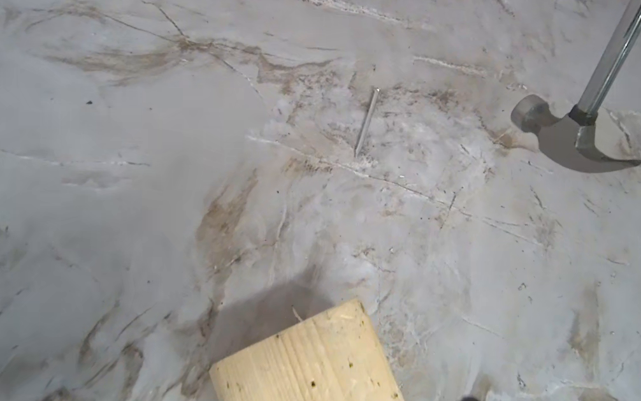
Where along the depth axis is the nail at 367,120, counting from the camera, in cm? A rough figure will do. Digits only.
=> 32
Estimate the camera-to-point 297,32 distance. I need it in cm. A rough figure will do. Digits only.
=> 33
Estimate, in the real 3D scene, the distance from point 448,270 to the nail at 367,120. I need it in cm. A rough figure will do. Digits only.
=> 12
